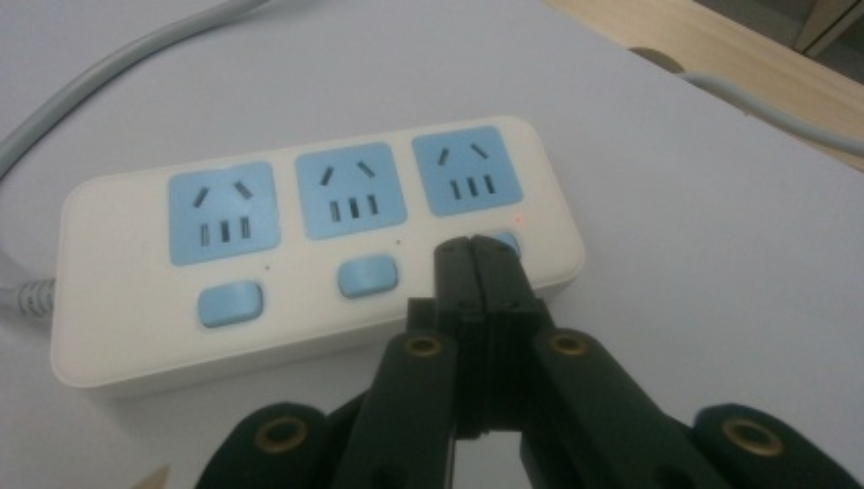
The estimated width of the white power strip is 7.1 centimeters.
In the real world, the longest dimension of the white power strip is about 16.6 centimeters.
